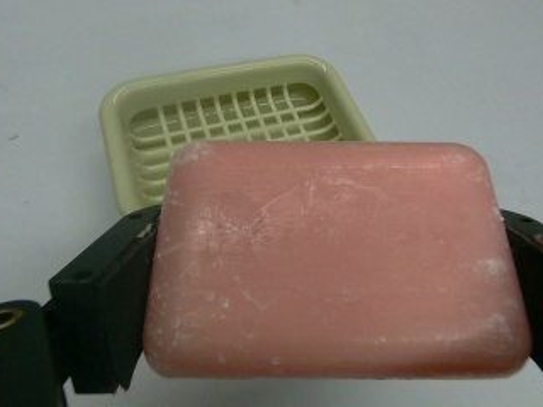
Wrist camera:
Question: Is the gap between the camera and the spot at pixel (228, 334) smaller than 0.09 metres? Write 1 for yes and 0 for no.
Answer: 1

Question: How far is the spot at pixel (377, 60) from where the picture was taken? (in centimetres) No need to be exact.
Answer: 25

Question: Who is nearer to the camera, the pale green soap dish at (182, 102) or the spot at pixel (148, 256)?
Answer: spot at pixel (148, 256)

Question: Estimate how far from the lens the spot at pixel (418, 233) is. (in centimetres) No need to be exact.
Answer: 7

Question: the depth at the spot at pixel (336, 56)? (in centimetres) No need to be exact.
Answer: 25

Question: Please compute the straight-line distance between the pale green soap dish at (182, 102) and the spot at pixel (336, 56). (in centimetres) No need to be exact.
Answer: 12

